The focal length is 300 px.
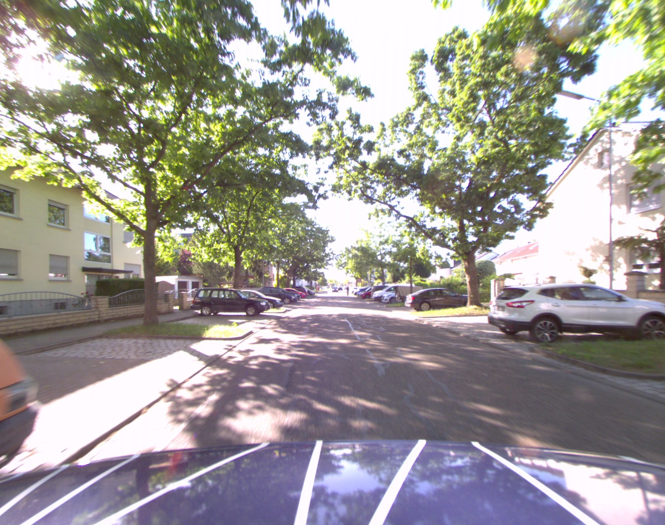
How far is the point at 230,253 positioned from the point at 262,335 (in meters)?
9.59

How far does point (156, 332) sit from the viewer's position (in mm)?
9510

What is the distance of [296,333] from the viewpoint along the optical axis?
429 inches

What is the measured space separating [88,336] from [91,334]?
292 mm

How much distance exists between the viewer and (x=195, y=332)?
9625 millimetres

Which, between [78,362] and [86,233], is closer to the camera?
[78,362]

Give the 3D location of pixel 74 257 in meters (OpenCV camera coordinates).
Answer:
(-14.67, -0.30, 16.28)

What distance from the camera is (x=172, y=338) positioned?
358 inches

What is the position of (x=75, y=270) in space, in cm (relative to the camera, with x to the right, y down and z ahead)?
(-1467, 44, 1625)

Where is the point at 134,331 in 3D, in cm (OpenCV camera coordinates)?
(-670, 228, 953)

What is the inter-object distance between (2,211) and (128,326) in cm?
950

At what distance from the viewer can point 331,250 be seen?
47072 millimetres

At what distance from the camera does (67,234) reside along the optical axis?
15910 mm

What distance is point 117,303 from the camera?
15.1 meters

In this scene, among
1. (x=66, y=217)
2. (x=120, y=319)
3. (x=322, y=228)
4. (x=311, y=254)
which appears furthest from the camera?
(x=322, y=228)

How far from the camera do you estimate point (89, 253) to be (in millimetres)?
19297

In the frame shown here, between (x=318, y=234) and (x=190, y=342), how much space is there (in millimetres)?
30115

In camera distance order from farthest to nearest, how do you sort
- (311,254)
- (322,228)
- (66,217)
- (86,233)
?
(322,228) → (311,254) → (86,233) → (66,217)

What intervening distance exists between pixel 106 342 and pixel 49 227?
10615 millimetres

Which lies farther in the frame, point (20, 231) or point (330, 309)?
point (330, 309)

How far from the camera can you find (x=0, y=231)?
1245cm

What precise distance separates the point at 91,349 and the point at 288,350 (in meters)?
5.49

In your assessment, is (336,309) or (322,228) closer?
(336,309)
